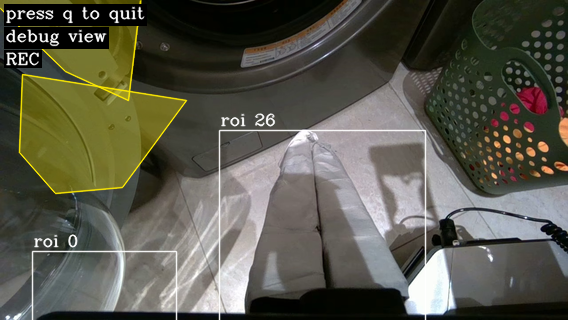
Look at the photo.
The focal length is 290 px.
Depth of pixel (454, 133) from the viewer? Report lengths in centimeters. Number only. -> 73.0
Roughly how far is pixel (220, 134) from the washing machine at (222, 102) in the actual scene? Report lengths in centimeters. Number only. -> 10.7
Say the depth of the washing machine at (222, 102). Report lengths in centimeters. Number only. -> 54.0
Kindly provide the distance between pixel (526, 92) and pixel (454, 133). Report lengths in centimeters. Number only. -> 18.9
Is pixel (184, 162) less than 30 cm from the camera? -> no
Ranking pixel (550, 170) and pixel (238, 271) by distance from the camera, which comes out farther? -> pixel (238, 271)
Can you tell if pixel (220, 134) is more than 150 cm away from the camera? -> no
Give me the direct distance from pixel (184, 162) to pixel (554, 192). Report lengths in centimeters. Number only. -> 94.6
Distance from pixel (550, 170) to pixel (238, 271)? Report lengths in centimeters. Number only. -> 68.6
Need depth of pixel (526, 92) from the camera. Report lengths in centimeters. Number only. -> 70.2
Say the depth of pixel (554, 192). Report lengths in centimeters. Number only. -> 74.9
